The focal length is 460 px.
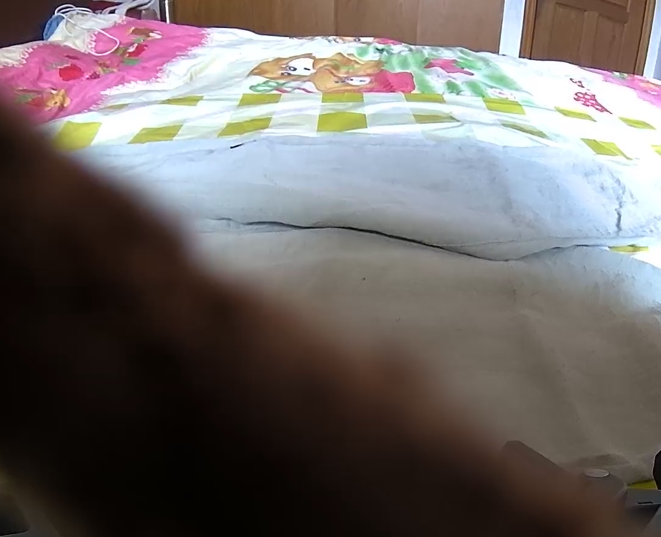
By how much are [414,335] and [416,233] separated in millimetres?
89

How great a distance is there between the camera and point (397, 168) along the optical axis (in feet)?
1.238

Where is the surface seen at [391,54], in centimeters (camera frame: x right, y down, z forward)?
(13.4, -50.2, 97.3)

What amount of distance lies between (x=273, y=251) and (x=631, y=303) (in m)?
0.225

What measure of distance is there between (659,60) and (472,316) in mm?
3362

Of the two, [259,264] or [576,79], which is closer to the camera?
[259,264]

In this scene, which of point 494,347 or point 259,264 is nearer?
point 494,347

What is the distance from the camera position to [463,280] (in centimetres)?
25.4

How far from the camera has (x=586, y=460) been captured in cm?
14.9

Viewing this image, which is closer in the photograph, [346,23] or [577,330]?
[577,330]

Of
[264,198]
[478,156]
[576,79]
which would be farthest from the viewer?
[576,79]

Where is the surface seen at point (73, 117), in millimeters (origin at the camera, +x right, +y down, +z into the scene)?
(-348, -217, 529)

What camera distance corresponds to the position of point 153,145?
0.469 meters

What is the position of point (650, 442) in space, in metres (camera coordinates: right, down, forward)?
(0.140, 0.071, 0.153)

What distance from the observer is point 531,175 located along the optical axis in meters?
0.370

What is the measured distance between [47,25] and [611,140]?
140.2 cm

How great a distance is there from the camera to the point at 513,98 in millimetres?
615

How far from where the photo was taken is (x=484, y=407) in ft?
0.580

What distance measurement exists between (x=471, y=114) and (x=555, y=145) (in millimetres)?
122

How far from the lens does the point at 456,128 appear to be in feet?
1.553

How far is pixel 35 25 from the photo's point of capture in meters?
0.974

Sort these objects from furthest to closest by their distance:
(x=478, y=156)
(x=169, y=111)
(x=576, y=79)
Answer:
(x=576, y=79)
(x=169, y=111)
(x=478, y=156)

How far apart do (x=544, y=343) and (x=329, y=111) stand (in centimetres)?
41.9
